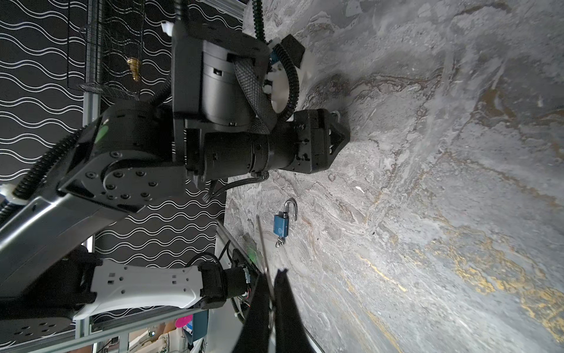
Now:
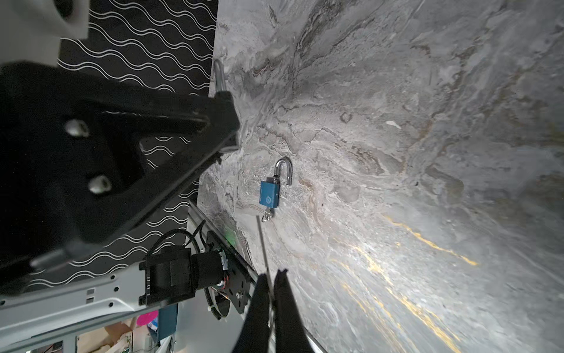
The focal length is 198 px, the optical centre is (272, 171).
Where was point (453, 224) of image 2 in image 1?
[393, 262]
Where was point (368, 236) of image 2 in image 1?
[347, 266]
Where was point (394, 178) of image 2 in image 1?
[361, 226]
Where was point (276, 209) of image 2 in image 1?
[286, 238]
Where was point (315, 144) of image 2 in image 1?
[312, 192]
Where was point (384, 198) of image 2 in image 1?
[355, 240]
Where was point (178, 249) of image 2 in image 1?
[211, 264]
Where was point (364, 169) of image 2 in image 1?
[343, 217]
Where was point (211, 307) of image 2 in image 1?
[237, 313]
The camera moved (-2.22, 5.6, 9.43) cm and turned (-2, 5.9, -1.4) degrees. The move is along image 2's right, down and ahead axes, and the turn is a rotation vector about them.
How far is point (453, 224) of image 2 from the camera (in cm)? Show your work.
Match in image 1: (393, 262)
Lens distortion: small, but non-square pixels can throw off triangulation
Depth ≈ 14.6 cm
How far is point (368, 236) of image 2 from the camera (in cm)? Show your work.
Match in image 1: (347, 266)
Lens distortion: small, but non-square pixels can throw off triangulation
Depth ≈ 19.3 cm
